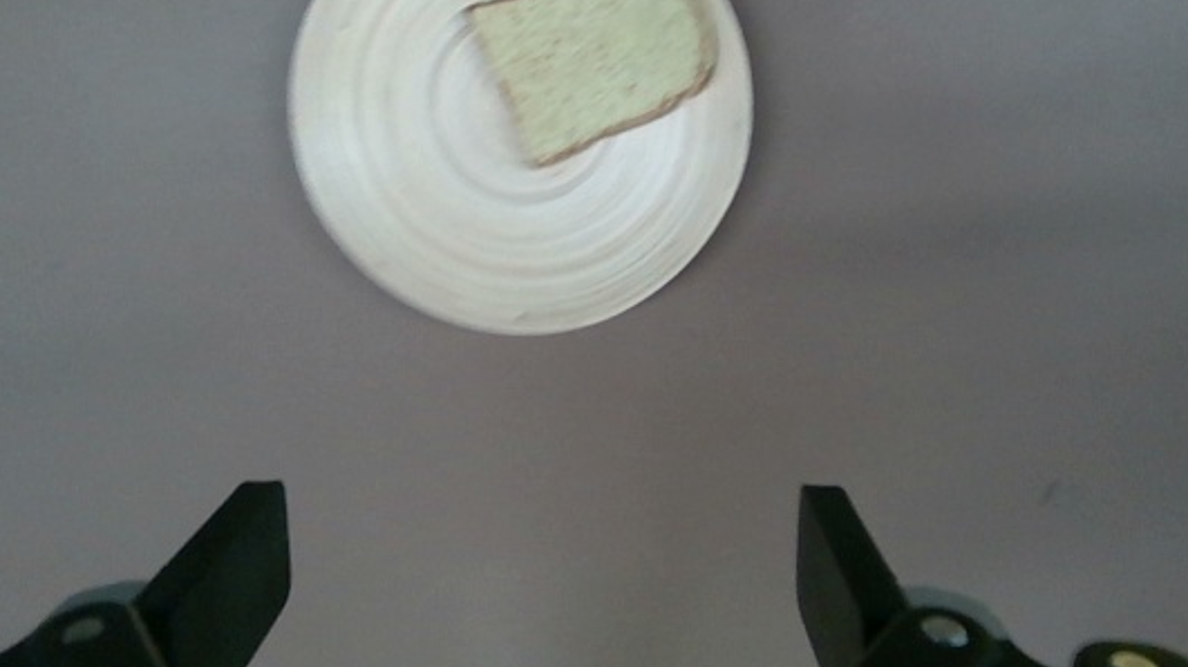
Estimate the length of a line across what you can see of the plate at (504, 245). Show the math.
Actual size ≈ 31.1 cm
Edge pixels: (289, 101), (750, 101)
Size in the image = 750 − 289 = 461 px
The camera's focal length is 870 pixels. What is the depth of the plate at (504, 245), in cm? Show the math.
Distance = focal length × actual size / size in the image = 870 × 31.1 / 461 = 58.7 cm
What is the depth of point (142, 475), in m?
0.657
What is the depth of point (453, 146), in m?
0.604
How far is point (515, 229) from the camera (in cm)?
61.0
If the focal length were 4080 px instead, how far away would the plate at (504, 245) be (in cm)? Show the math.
Distance = focal length × actual size / size in the image = 4080 × 31.1 / 461 = 275.2 cm
